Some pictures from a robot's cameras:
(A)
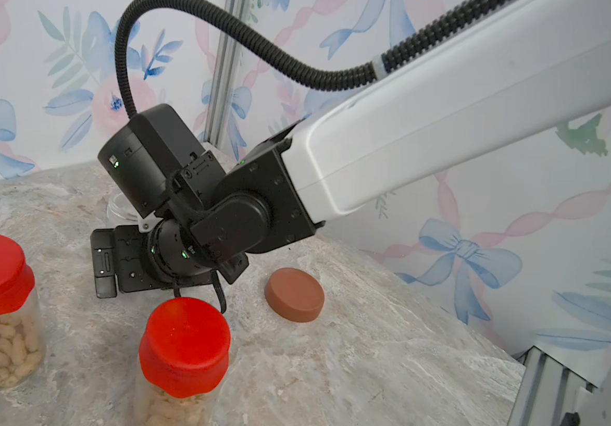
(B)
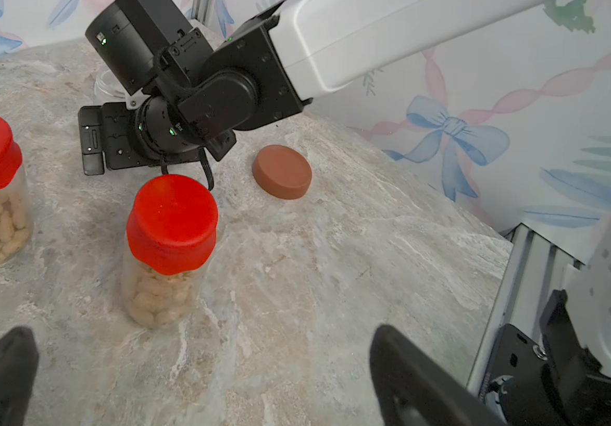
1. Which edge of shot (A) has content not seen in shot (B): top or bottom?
Top.
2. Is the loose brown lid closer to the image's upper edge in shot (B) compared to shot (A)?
Yes.
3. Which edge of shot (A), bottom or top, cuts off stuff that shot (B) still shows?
Bottom.
